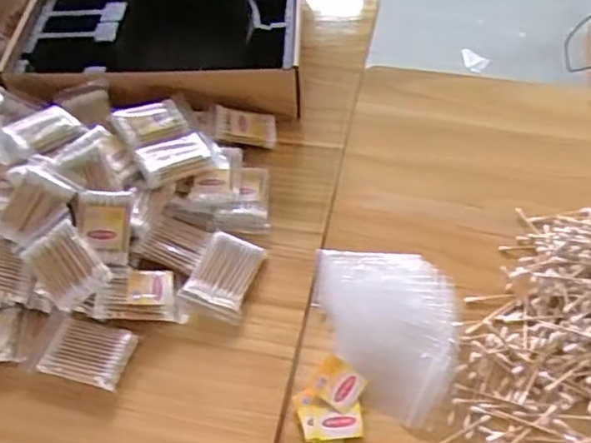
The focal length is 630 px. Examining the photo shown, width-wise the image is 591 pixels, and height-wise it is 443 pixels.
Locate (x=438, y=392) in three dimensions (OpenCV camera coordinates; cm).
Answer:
(12.8, 15.3, 55.9)

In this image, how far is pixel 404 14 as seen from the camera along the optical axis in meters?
1.91

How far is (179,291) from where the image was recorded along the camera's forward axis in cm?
62.7

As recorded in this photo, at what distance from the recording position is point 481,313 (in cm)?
61.8

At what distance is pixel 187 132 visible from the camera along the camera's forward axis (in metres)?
0.72

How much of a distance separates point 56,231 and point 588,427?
1.706 ft

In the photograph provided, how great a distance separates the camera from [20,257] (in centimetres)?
61.9

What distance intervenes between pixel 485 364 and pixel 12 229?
483 millimetres

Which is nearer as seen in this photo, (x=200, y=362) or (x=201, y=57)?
(x=200, y=362)

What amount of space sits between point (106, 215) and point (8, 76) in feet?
0.91

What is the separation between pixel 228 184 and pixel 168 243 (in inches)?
3.92

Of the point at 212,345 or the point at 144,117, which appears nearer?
the point at 212,345

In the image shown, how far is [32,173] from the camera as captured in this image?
0.65 m

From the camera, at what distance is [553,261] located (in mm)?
623

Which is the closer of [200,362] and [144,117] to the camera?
[200,362]

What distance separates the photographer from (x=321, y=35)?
90.2 cm

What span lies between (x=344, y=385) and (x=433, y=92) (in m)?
0.44

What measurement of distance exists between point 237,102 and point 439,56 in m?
1.29

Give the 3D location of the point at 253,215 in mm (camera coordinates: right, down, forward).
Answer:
(-46, -7, 692)

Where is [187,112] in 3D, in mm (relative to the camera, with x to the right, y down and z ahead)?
(-129, -129, 744)

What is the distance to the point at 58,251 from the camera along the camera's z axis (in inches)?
24.15

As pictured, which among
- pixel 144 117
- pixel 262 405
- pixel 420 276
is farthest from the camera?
pixel 144 117

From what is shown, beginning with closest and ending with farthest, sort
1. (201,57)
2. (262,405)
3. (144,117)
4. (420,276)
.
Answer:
(262,405) → (420,276) → (144,117) → (201,57)
